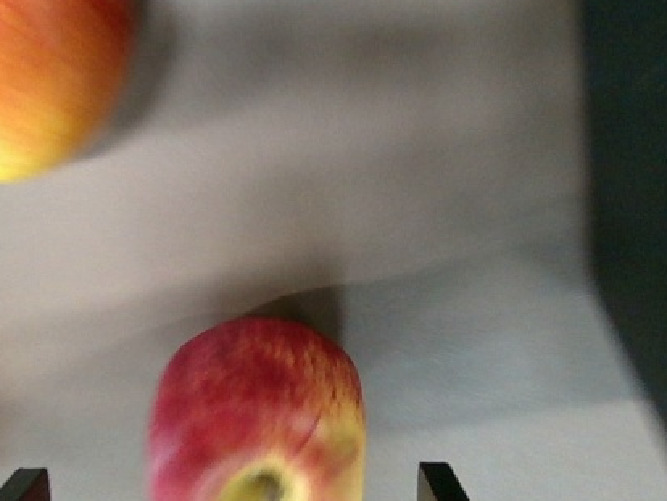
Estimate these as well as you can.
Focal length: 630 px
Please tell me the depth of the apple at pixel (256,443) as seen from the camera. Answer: 16.8 cm
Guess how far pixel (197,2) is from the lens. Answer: 16.1 cm
